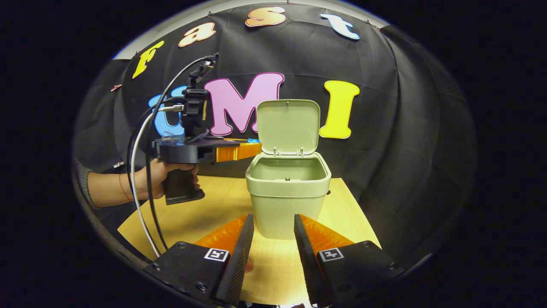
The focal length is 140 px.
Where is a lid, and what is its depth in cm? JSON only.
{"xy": [287, 116], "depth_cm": 39.0}
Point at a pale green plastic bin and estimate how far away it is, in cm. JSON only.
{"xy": [287, 173], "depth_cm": 50.6}
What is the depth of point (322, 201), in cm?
27.8
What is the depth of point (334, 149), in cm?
61.1
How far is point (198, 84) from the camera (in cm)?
46.4
